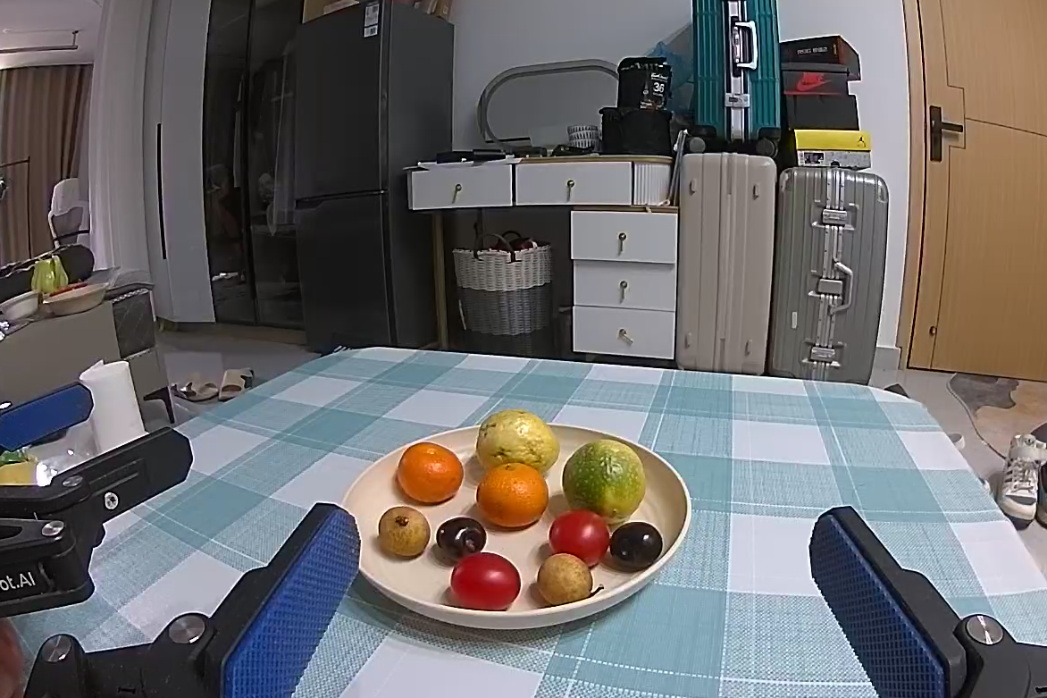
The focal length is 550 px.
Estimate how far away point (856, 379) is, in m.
1.57
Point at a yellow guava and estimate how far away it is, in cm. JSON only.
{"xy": [517, 442], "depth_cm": 33.5}
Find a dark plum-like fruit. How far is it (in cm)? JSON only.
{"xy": [636, 545], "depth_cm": 26.1}
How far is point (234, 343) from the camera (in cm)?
231.2
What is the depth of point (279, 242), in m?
2.24
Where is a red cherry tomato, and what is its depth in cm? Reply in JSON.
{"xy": [486, 581], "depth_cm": 23.0}
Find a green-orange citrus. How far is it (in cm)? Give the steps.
Location: (602, 481)
Edges: (567, 462), (644, 495)
Size in the image = √((644 - 567)² + (495 - 462)²) = 84 px
Physical size ≈ 4.6 cm
Depth = focal length × physical size / size in the image = 550 × 4.6 / 84 = 30.1 cm
